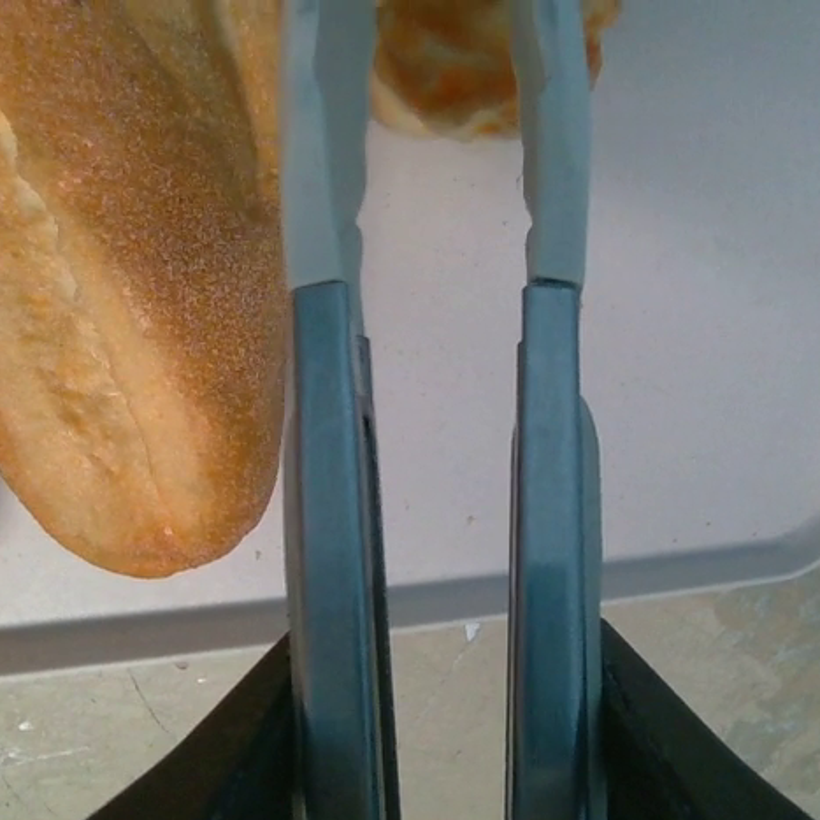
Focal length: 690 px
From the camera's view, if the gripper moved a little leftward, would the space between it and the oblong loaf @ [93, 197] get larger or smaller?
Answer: Smaller
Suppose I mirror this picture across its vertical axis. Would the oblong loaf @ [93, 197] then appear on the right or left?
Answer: Right
